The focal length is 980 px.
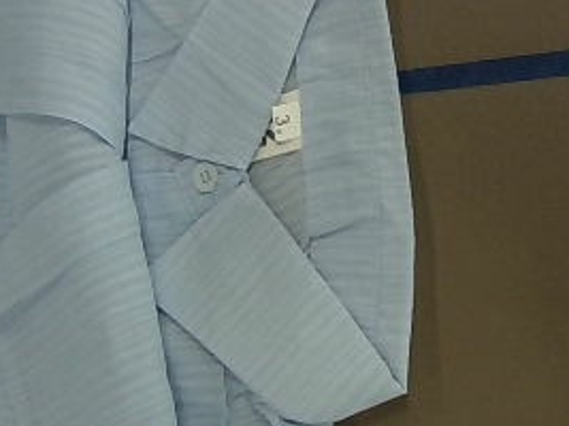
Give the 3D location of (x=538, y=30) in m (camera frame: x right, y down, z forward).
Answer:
(0.094, -0.067, 0.362)

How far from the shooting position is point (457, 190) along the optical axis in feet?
1.193

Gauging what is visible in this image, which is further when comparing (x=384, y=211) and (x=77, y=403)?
(x=77, y=403)

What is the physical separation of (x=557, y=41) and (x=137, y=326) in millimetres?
197

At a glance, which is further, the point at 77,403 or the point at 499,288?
the point at 77,403

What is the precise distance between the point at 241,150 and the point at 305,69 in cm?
4.2

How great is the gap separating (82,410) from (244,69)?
0.154m

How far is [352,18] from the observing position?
39.2 cm

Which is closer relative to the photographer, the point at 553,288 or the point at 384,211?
the point at 553,288

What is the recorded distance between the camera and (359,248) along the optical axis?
37.3cm

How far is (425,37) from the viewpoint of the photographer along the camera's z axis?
0.381m

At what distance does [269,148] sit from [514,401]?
13.8 centimetres

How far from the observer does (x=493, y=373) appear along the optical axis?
34.7 centimetres

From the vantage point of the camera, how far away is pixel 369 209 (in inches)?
14.70

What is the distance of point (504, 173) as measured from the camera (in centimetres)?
35.8

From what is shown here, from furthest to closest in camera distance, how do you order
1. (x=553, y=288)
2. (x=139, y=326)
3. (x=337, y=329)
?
(x=139, y=326), (x=337, y=329), (x=553, y=288)

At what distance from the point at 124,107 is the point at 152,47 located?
0.030 m

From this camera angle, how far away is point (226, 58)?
16.18 inches

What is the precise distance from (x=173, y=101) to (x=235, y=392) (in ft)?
0.413

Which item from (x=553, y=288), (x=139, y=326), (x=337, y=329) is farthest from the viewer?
(x=139, y=326)

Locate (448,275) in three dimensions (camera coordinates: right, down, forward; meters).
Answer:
(0.060, 0.023, 0.360)

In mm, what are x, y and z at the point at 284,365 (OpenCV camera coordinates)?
(0, 58, 373)

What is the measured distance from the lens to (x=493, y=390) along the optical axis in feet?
1.135
